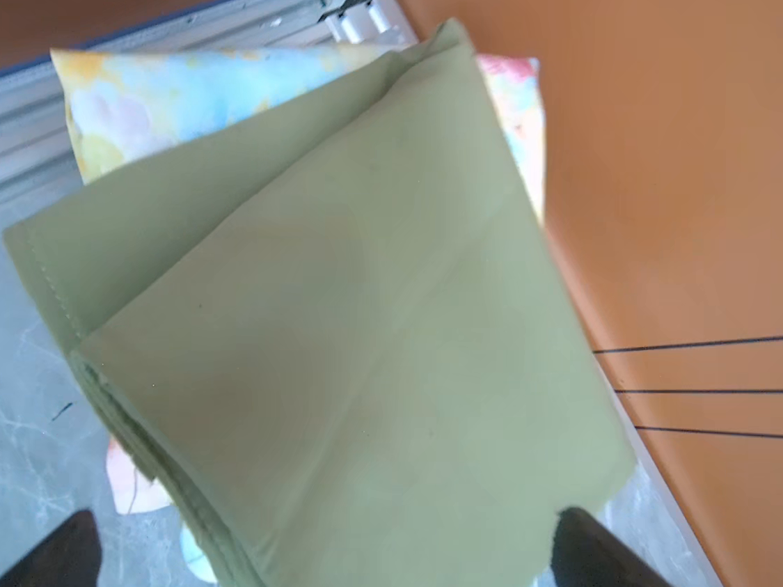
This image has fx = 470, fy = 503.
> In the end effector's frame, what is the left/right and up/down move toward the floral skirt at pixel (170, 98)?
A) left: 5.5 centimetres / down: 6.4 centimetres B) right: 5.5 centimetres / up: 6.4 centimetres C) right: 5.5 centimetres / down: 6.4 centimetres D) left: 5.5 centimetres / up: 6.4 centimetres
D) left: 5.5 centimetres / up: 6.4 centimetres
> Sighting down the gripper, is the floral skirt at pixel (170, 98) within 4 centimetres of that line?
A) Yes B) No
B) No
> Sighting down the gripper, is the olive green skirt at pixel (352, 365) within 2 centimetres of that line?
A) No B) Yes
B) Yes
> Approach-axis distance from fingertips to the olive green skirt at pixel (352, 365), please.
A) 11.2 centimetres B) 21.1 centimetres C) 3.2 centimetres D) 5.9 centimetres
D) 5.9 centimetres
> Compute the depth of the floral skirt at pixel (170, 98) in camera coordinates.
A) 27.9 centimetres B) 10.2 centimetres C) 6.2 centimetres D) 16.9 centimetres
D) 16.9 centimetres
